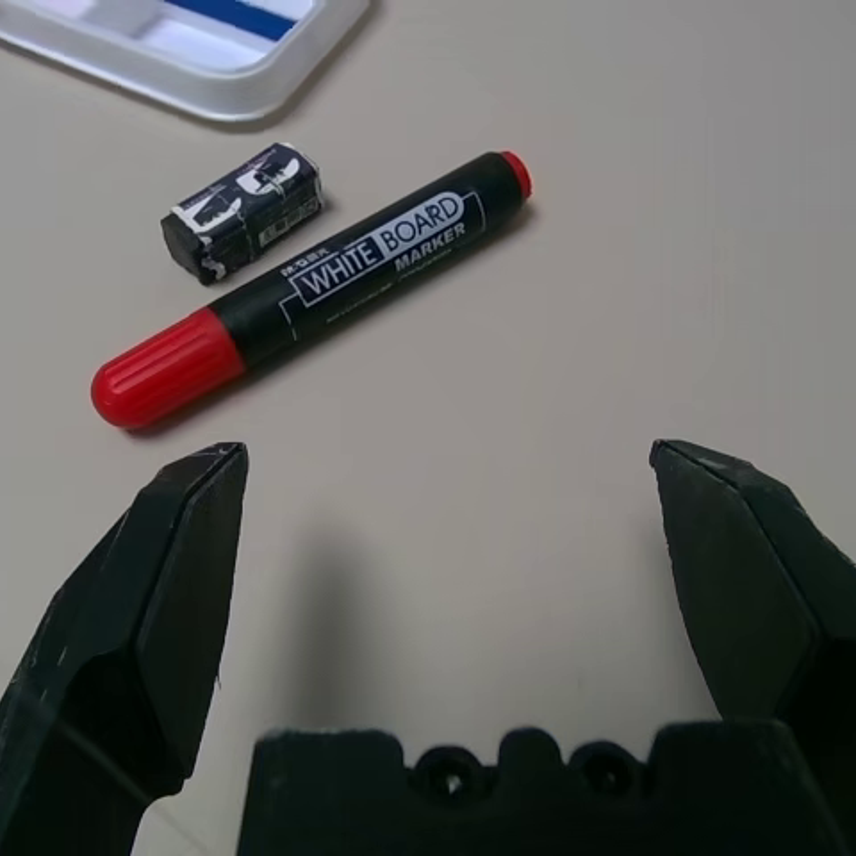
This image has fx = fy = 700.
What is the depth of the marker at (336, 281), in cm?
17.6
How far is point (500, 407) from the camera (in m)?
0.172
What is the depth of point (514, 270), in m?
0.191
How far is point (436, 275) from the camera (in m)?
0.189
